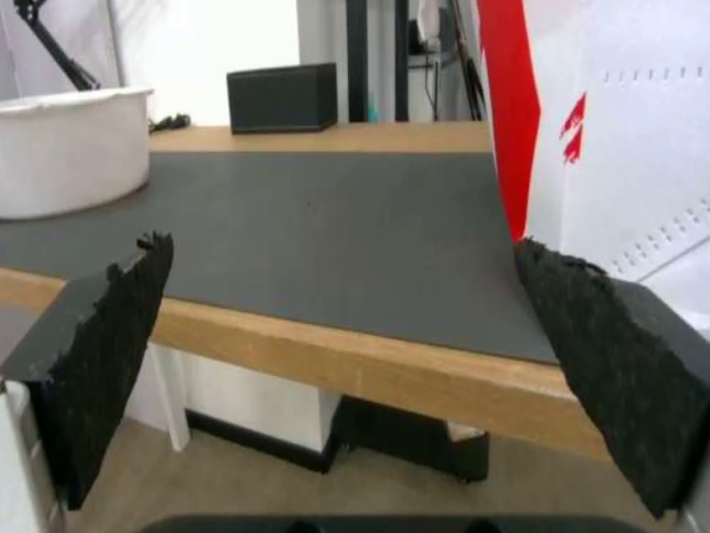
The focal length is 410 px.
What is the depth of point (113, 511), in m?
1.166
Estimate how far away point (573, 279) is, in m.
0.099
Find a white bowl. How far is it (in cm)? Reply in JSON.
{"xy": [63, 153], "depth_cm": 43.9}
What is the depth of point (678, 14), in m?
0.170
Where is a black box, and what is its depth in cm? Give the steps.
Position in the image: (272, 100)
Edges: (230, 105), (336, 96)
Size in the image = √((336 − 230)² + (105 − 96)²) = 106 px
Physical size ≈ 22.4 cm
Distance from the camera = focal length × physical size / size in the image = 410 × 22.4 / 106 = 86.6 cm
